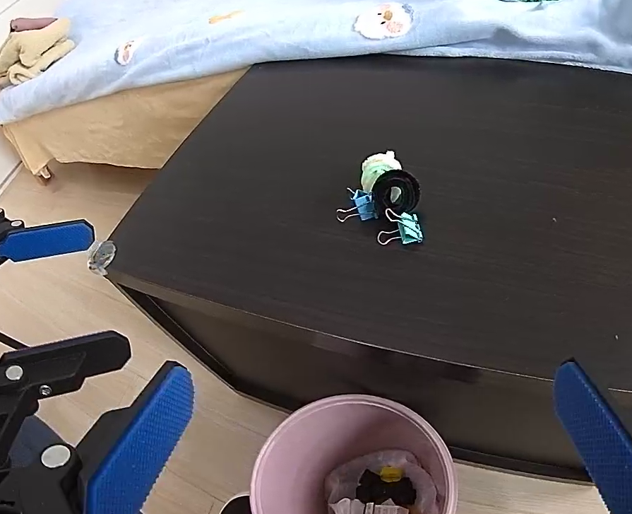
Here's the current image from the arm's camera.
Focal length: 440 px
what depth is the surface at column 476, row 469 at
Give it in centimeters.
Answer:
53.4 cm.
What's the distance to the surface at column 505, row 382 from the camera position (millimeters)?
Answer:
250 mm.
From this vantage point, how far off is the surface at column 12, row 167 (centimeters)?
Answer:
166.3 cm.
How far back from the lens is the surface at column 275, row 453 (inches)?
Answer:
17.5 in.
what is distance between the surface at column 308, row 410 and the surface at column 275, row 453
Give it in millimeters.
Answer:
64 mm.
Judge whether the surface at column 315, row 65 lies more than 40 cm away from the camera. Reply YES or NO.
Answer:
YES.
